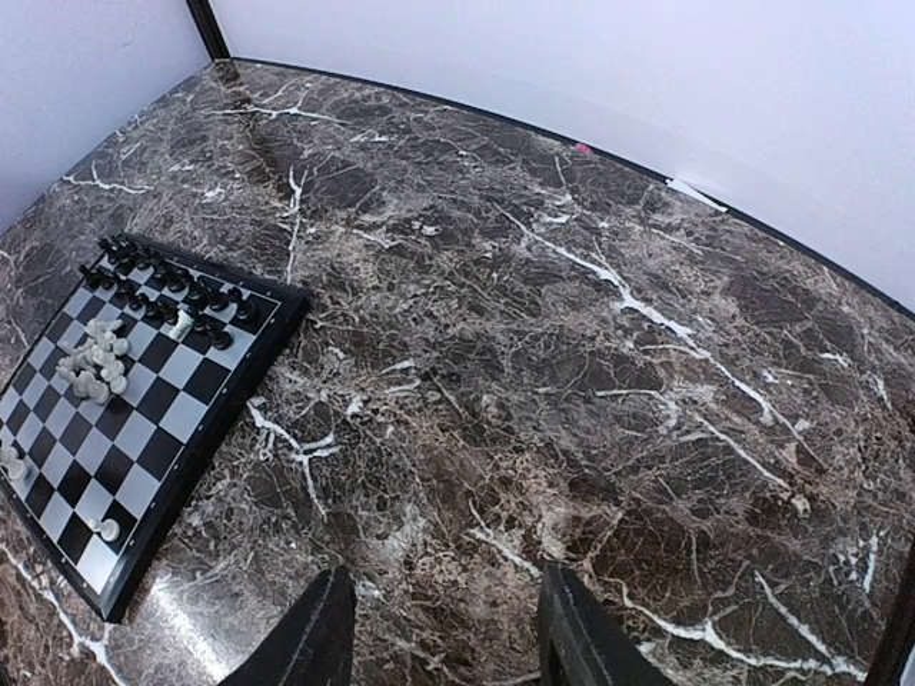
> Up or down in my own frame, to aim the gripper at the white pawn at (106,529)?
down
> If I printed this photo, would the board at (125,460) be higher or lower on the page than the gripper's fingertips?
higher
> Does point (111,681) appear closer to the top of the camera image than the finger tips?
no
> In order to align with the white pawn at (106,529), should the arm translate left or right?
left
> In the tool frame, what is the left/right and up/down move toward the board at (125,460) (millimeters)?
left: 235 mm, down: 119 mm
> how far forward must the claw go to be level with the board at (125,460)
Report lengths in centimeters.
17.1 cm
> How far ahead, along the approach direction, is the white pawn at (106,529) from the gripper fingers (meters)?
0.123 m
